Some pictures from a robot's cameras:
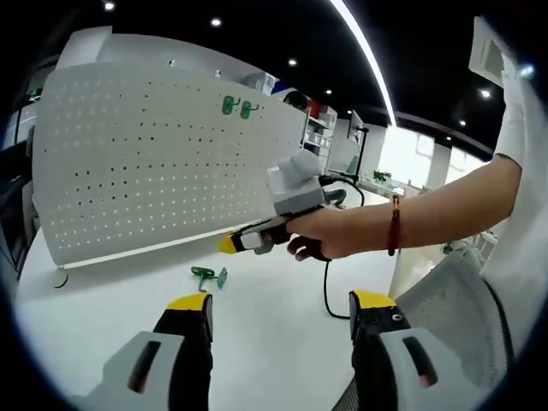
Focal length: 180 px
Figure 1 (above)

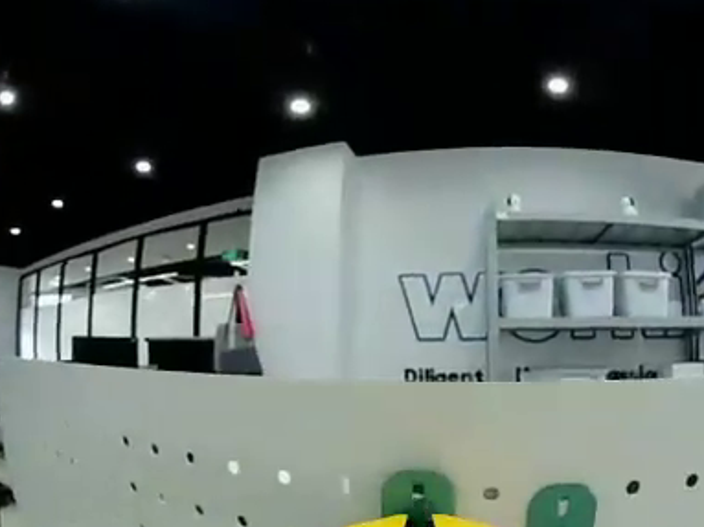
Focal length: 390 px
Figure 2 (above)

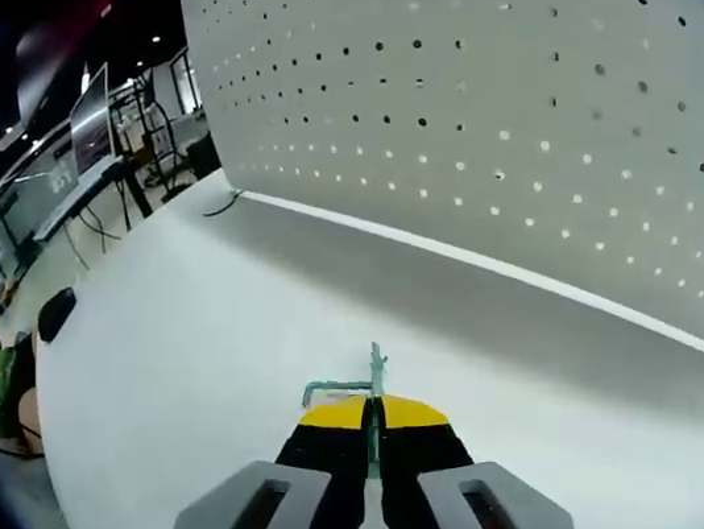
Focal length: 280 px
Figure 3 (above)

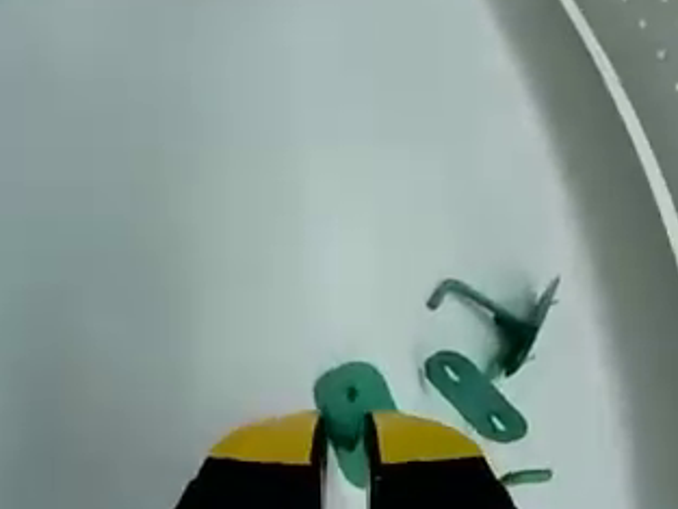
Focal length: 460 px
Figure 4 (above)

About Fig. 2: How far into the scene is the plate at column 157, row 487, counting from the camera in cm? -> 15.4
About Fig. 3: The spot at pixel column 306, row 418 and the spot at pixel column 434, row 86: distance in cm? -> 17.5
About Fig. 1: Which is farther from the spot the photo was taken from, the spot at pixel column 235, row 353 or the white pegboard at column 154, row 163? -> white pegboard at column 154, row 163
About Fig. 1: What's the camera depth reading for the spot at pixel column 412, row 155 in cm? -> 406.6
